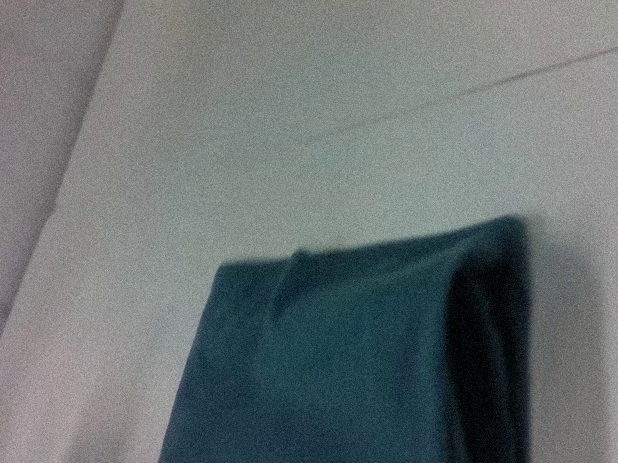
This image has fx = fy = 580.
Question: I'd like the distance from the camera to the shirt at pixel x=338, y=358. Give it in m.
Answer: 0.370 m

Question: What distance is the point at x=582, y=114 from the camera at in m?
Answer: 0.338 m

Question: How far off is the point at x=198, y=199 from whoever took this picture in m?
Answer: 0.582 m

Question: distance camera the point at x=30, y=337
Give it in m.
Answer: 0.722 m

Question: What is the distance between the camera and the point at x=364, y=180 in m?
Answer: 0.434 m

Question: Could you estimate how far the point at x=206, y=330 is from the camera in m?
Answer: 0.480 m

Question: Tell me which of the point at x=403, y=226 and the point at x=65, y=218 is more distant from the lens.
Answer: the point at x=65, y=218

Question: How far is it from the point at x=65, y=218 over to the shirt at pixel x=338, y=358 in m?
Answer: 0.558 m

